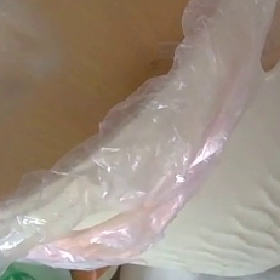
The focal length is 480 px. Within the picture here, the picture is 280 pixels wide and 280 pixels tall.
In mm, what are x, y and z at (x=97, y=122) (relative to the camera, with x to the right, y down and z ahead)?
(-37, -16, 434)

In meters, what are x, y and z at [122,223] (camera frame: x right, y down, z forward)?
(-0.006, 0.031, 0.186)

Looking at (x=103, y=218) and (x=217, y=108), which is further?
(x=103, y=218)

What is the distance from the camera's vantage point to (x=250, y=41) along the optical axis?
15.1 cm

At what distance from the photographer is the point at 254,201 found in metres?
0.245

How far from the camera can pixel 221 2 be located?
144 millimetres

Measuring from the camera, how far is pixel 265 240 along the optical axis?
0.304 metres

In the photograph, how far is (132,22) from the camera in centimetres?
42.8

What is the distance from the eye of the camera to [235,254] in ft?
0.990

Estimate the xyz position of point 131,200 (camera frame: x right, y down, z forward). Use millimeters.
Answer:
(-3, 21, 170)

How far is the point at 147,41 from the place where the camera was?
0.448 meters

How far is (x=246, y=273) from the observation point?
383 mm

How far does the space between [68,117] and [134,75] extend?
0.084 m

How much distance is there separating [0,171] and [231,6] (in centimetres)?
23.4

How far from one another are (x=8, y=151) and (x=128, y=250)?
17.2 centimetres

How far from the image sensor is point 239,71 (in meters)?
0.154

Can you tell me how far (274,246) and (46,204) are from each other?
0.213m

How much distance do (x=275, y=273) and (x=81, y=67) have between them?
24.2cm
